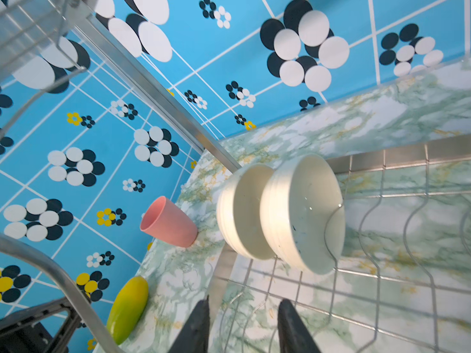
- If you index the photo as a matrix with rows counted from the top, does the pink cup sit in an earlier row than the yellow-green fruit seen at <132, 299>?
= yes
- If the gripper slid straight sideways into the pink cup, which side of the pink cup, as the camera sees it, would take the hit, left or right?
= right
